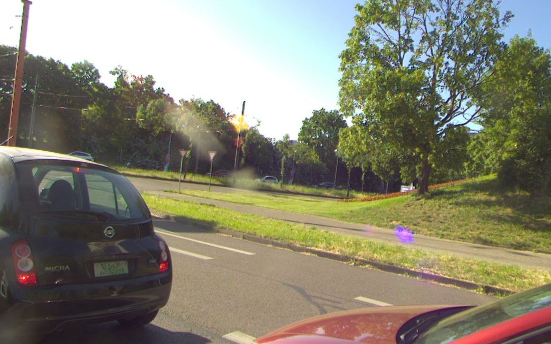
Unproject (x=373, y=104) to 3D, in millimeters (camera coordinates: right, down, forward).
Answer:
(4102, -2667, 19987)

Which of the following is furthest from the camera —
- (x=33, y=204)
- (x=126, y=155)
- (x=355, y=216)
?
(x=126, y=155)

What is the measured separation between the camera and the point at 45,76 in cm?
6595

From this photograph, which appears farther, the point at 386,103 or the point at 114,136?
the point at 114,136

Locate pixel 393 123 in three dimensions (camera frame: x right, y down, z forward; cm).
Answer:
(564, -221, 2276)

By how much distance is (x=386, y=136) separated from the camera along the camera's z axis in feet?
73.3

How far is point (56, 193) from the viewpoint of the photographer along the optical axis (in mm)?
4714

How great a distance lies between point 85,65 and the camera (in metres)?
74.6

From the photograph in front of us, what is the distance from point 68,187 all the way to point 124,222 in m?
1.14

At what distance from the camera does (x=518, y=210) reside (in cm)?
1900

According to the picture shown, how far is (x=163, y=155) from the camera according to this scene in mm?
77029

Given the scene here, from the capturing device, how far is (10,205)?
3.62 m

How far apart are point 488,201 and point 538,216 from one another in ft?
8.63

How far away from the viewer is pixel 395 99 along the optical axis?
63.5ft

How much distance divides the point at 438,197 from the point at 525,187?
3913mm

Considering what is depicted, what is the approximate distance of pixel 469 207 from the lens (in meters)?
20.4

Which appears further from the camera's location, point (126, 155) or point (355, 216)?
point (126, 155)

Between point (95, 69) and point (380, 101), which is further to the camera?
point (95, 69)

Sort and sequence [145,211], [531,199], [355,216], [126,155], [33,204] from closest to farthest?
[33,204], [145,211], [531,199], [355,216], [126,155]

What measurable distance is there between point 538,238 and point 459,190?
751 centimetres

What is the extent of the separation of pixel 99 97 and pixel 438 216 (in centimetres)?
6355

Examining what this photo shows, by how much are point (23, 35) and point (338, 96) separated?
2044 centimetres

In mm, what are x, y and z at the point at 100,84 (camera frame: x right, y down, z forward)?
(-27136, -13113, 77622)
